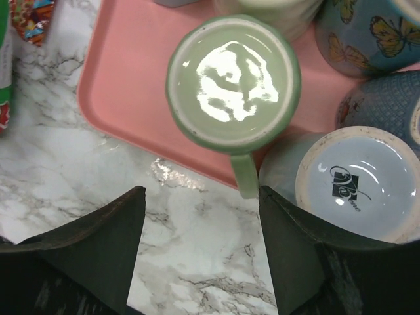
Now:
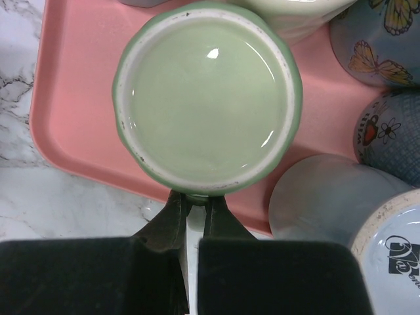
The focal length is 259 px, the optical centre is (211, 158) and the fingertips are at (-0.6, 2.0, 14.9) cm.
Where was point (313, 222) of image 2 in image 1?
[286, 175]
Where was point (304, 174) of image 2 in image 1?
[289, 142]
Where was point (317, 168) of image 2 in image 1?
[299, 136]
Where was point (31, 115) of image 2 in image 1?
[78, 86]
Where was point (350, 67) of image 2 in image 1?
[329, 59]
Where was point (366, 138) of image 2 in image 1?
[342, 116]
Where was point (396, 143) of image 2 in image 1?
[359, 114]
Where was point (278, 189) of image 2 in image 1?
[267, 157]
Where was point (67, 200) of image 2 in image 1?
[96, 157]
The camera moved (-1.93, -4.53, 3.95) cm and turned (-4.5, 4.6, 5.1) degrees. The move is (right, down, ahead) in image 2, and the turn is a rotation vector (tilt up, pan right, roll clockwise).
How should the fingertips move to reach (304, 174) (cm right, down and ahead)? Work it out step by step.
Match in image 1: (289, 142)
Lens distortion: small
Without the rotation = (289, 142) rotated by (4.5, -4.6, -5.1) degrees = (265, 116)
Disparity in y = 116 - 174 = -58 px
Pixels from centre = 116 - 158 = -42 px
Depth = (focal length * move down - pixels from centre * move ahead) / disparity = (259 * (-4.53) - (-42) * 3.95) / (-58) = (-1173.27 - (-165.9)) / (-58) = -1007.37 / (-58) = 17.4 cm
Right of the camera = (x - centre x) * depth / focal length = (304 - 211) * 17.4 / 259 = 6.2 cm
Down from the camera = (y - centre y) * depth / focal length = (174 - 158) * 17.4 / 259 = 1.1 cm
Offset = (right, down, depth) - fingertips = (6.2, 1.1, 17.4) - (-0.6, 2.0, 14.9) = (6.8, -0.9, 2.5) cm
Between the fingers? no
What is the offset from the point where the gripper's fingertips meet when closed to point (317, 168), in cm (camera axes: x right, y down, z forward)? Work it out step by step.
Match in image 1: (299, 136)
Lens distortion: small
Without the rotation = (299, 136) rotated by (4.5, -4.6, -5.1) degrees = (274, 109)
Disparity in y = 109 - 168 = -59 px
Pixels from centre = 109 - 158 = -49 px
Depth = (focal length * move down - pixels from centre * move ahead) / disparity = (259 * (-4.53) - (-49) * 3.95) / (-59) = (-1173.27 - (-193.55)) / (-59) = -979.72 / (-59) = 16.6 cm
Right of the camera = (x - centre x) * depth / focal length = (317 - 211) * 16.6 / 259 = 6.8 cm
Down from the camera = (y - centre y) * depth / focal length = (168 - 158) * 16.6 / 259 = 0.6 cm
Offset = (right, down, depth) - fingertips = (6.8, 0.6, 16.6) - (-0.6, 2.0, 14.9) = (7.4, -1.4, 1.7) cm
Between the fingers? no
